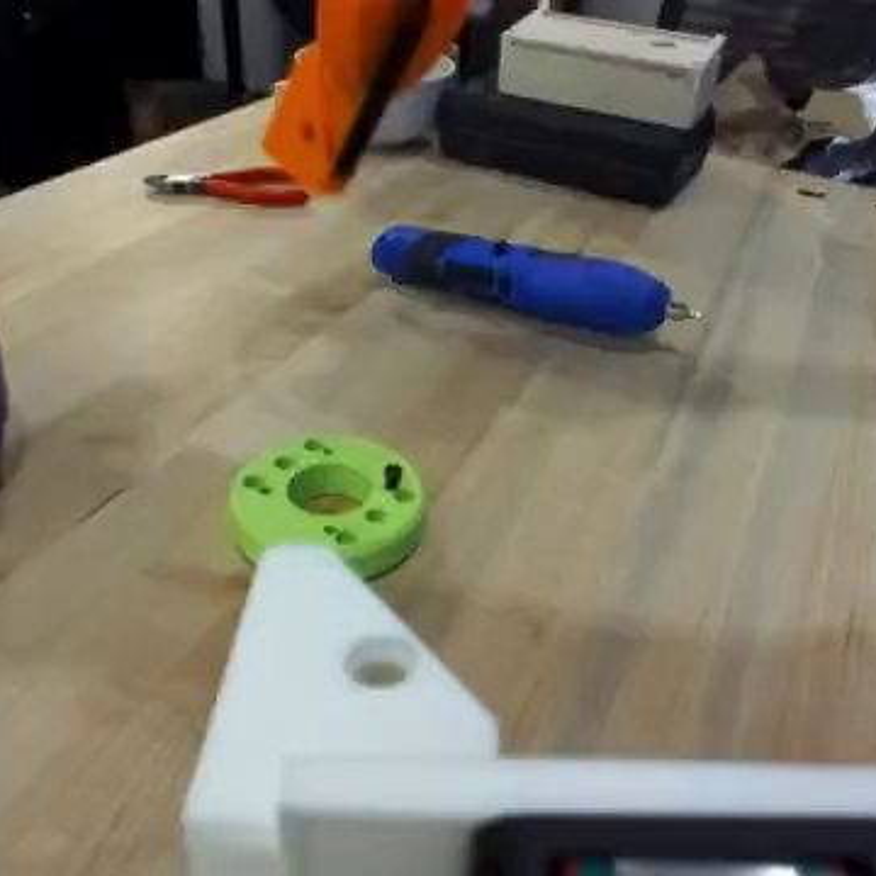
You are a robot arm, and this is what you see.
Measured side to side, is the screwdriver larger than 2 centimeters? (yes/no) Yes
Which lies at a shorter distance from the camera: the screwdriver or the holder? The holder
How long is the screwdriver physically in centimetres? 20.9 centimeters
